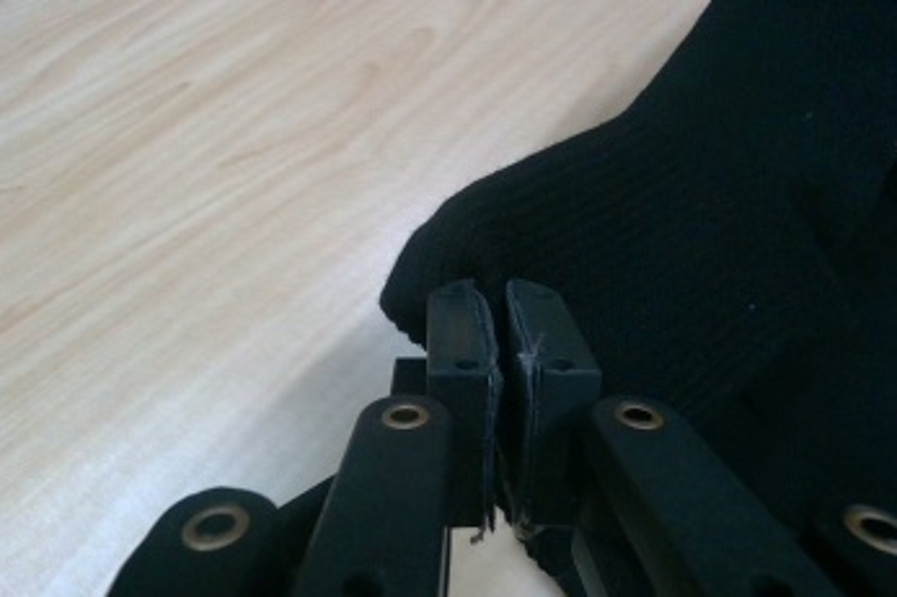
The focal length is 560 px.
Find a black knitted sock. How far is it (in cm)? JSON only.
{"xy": [675, 215], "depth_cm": 13.4}
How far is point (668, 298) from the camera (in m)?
0.12
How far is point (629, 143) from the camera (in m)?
0.14
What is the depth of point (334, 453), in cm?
19.7
